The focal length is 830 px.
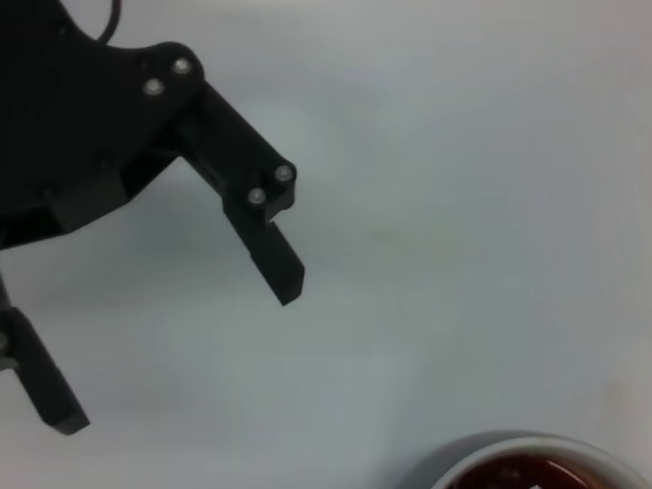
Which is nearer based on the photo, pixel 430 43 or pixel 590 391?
pixel 590 391

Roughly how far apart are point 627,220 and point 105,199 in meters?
0.207

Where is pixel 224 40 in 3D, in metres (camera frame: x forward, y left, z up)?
(0.367, 0.044, 0.088)

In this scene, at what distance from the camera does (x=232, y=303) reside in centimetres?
32.9

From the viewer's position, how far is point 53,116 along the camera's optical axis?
0.787 ft

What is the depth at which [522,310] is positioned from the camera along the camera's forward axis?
0.326 meters

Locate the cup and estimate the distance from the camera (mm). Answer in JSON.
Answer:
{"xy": [538, 446], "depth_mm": 285}

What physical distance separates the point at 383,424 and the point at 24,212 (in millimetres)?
151

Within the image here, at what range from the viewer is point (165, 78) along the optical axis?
0.800 feet

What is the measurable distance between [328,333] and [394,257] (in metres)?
0.041

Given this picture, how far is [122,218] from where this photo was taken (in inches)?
13.45

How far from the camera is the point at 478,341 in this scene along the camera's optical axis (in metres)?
0.322

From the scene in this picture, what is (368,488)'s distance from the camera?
0.305 metres

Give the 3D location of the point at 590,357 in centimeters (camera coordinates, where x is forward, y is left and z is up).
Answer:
(31.9, -10.2, -4.3)

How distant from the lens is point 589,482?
288 millimetres

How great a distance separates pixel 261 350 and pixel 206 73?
4.83 inches

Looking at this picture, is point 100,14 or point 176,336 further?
point 100,14
